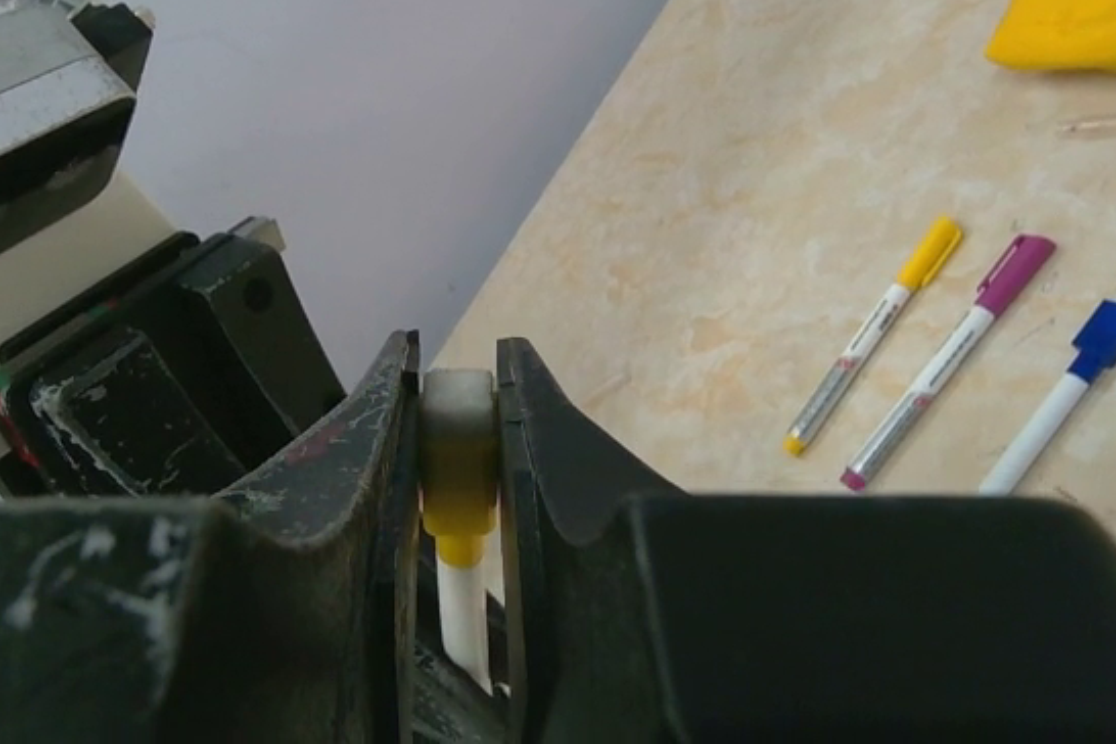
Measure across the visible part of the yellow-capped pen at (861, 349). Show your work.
Real size: about 13.9 cm
Edge pixels: (787, 450), (954, 223)
Size in pixels = sqrt((954 - 787)^2 + (450 - 223)^2) = 282 px
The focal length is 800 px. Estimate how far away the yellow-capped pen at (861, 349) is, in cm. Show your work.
Distance = focal length * real size / size in pixels = 800 * 13.9 / 282 = 39.4 cm
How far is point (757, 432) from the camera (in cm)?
42.4
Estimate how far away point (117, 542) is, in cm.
3.3
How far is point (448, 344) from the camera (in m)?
0.772
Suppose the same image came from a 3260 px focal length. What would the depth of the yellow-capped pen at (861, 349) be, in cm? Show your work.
Distance = focal length * real size / size in pixels = 3260 * 13.9 / 282 = 160.7 cm
